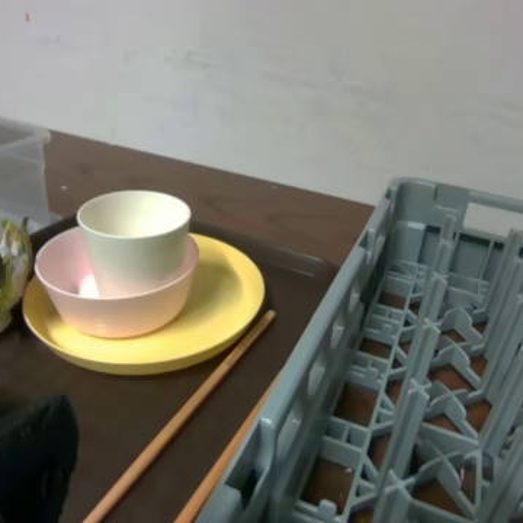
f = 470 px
To put the dark brown serving tray @ (7,369) at the white cup, which way in the frame must it move? Answer with up or down. Answer: up
The yellow plate @ (214,318) stays put; if you carried the pink bowl @ (124,317) there, would you move it right or left across the image? Answer: right
In comparison with the white cup, is the yellow plate @ (214,318) positioned left or right in the photo? Answer: right
Reply with right or left: which side of the pink bowl @ (124,317) is the dark brown serving tray @ (7,369) on in the image? Answer: left
Assuming the yellow plate @ (214,318) stays put, should the white cup be carried down or up in the picture to reach it? Answer: down
Does the white cup need to move down or up in the image so that it reaches the pink bowl @ (124,317)? Answer: down
